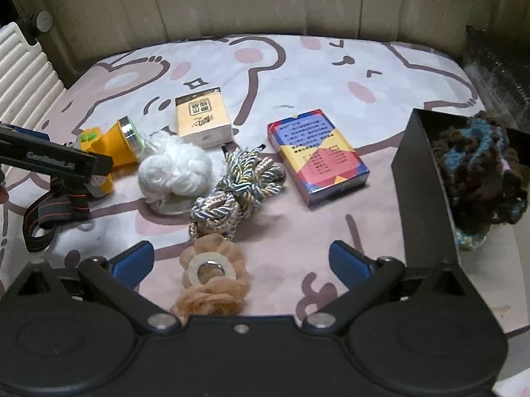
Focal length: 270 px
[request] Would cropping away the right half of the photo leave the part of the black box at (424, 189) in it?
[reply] no
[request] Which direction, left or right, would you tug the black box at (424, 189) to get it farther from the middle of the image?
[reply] right
